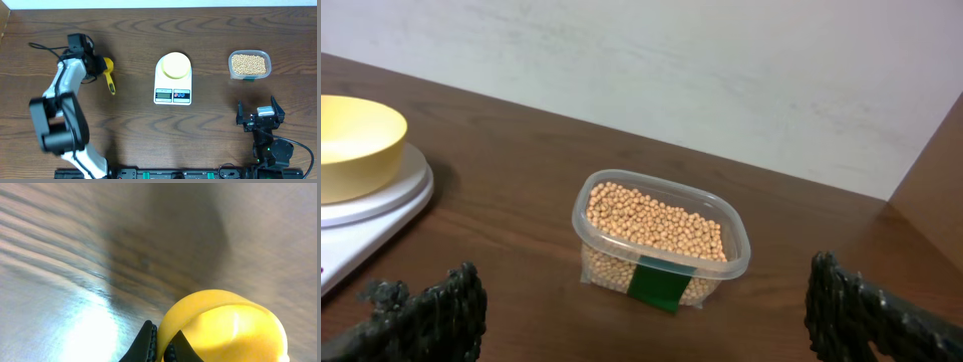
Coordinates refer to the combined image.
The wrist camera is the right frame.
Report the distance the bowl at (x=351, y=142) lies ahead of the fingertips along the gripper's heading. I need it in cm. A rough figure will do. 22 centimeters
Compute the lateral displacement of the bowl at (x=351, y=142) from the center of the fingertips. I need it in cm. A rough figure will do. Left by 27 centimeters
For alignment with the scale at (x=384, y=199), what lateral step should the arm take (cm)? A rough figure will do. Left by 22 centimeters
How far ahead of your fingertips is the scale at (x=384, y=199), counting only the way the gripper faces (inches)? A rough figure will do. 7 inches
